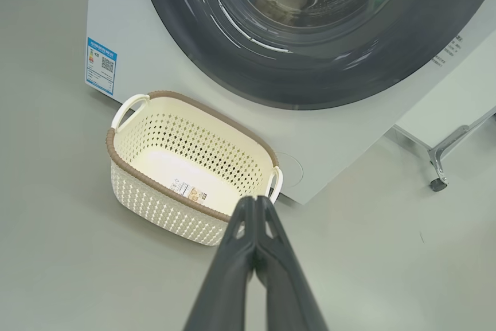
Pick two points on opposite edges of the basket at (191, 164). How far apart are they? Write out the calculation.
Real size ≈ 25.4 cm
Endpoints: (161, 226), (218, 112)
Apparent size = √((218 − 161)² + (226 − 112)²) = 127 px
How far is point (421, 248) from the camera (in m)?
0.862
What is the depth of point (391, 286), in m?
0.699
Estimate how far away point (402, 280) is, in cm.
73.3
